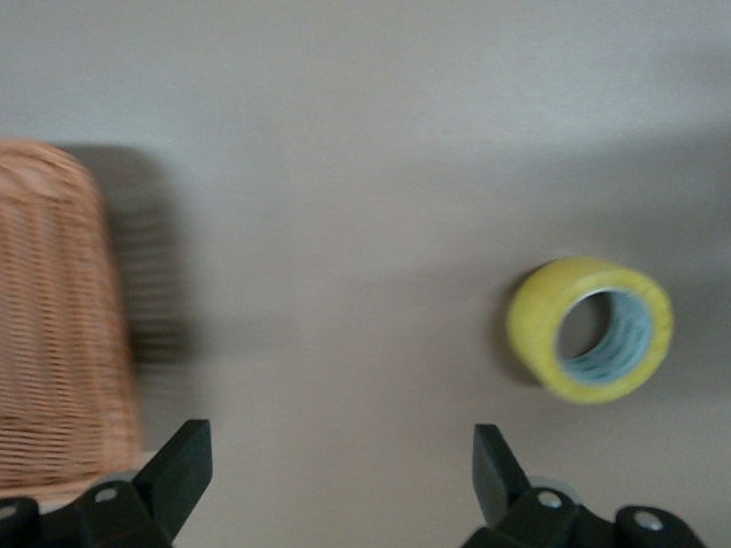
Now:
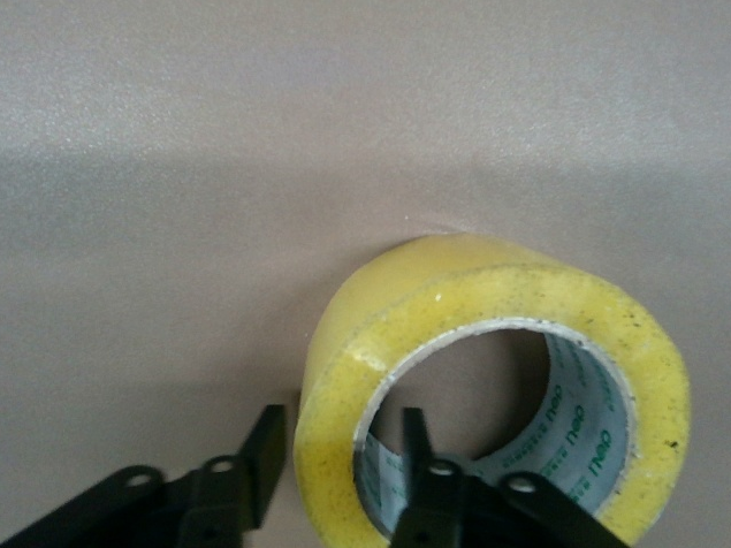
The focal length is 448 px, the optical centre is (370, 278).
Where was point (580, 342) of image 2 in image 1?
[625, 293]
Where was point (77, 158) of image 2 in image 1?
[423, 250]
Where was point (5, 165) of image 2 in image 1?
[397, 257]
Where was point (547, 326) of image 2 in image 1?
[615, 288]
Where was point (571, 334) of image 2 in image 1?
[622, 291]
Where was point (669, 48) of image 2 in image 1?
[645, 172]
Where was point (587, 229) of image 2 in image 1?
[621, 247]
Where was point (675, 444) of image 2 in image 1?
[666, 325]
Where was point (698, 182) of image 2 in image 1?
[665, 221]
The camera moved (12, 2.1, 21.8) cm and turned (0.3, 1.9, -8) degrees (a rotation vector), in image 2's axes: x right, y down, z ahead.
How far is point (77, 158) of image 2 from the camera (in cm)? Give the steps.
Same point in image 1: (423, 250)
Lens distortion: small
Without the rotation = (423, 250) rotated by (-0.3, -1.9, 8) degrees = (411, 259)
Shift in x = 411 - 77 = 334 px
Pixels from centre = 411 - 370 = 41 px
Depth = (focal length · move right - pixels from centre · move ahead) / shift = (448 · 12 - 41 · 21.8) / 334 = (5376 - 893.8) / 334 = 4482.2 / 334 = 13.4 cm
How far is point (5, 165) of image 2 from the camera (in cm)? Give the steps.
Same point in image 1: (397, 257)
Lens distortion: small
Without the rotation = (397, 257) rotated by (-0.3, -1.9, 8) degrees = (385, 262)
Shift in x = 385 - 5 = 380 px
Pixels from centre = 385 - 370 = 15 px
Depth = (focal length · move right - pixels from centre · move ahead) / shift = (448 · 12 - 15 · 21.8) / 380 = (5376 - 327) / 380 = 5049 / 380 = 13.3 cm
